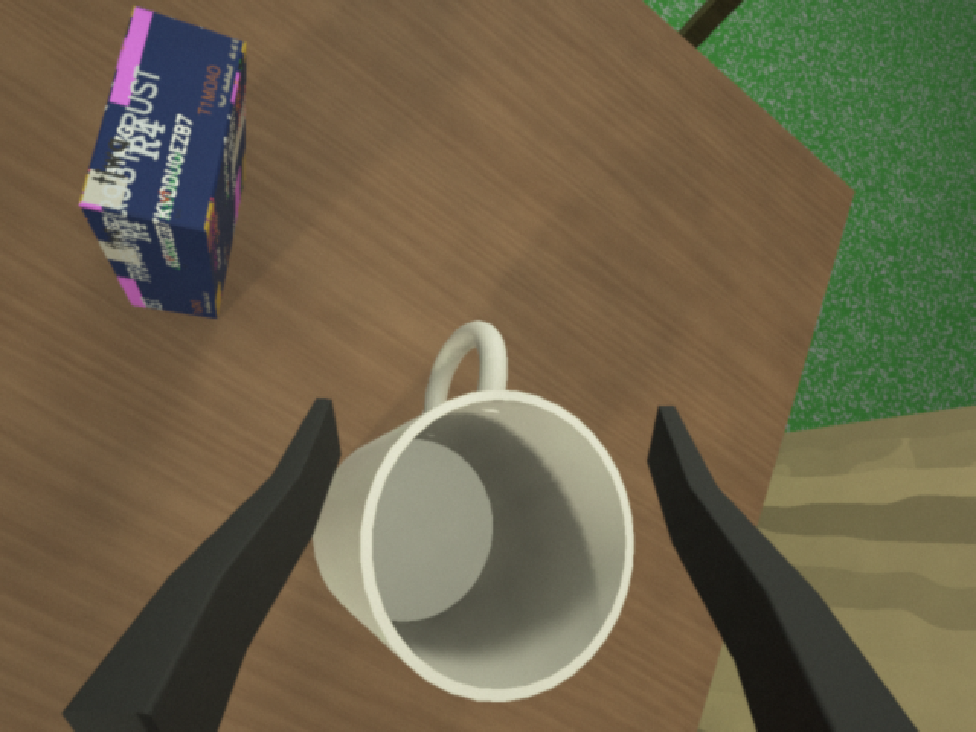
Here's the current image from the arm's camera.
(1) Where does the box at (170, 163) sit, left or right, with respect to the gripper?
Solution: Relative to my fingers, the box at (170, 163) is on my left.
(2) What is the projected distance from the fingertips to the box at (170, 163) along the approach direction? Measure in cm.
Solution: The remaining forward travel before the fingers are even with the box at (170, 163) is 6.9 cm.
(3) would 3 cm of forward travel leave the gripper short of the mug at (481, 534)
Solution: yes
